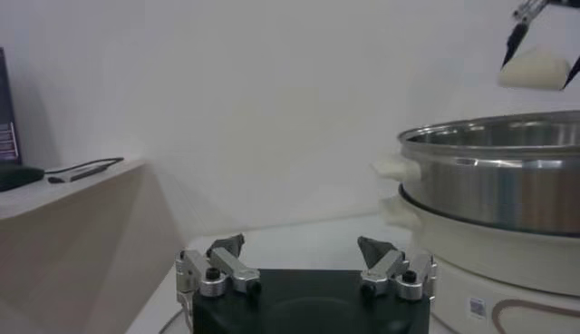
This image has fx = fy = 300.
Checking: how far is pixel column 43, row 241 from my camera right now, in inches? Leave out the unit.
29.0

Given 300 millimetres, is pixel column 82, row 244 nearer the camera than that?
No

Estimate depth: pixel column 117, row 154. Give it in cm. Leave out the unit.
69.0

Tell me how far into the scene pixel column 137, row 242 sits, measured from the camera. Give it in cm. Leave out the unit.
73.7

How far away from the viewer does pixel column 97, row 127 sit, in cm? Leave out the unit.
67.7

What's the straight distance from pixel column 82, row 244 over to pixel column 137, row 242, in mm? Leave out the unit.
141

